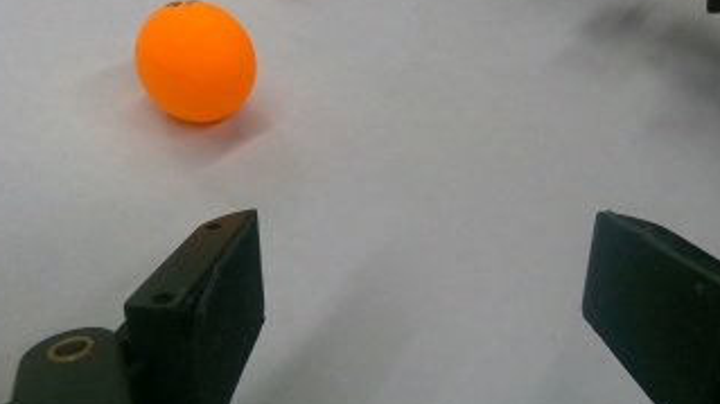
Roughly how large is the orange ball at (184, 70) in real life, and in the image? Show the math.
Physical size ~ 3.8 cm
Opposite edges: (155, 100), (234, 21)
Size in pixels = sqrt((234 - 155)**2 + (100 - 21)**2) = 112 px
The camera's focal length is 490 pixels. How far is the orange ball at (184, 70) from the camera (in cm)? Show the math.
Depth = focal length * physical size / size in pixels = 490 * 3.8 / 112 = 16.6 cm
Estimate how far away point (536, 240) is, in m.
0.189
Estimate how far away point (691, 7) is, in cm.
36.4
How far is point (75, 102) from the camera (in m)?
0.173
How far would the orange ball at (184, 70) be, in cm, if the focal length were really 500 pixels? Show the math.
Depth = focal length * physical size / size in pixels = 500 * 3.8 / 112 = 17.0 cm
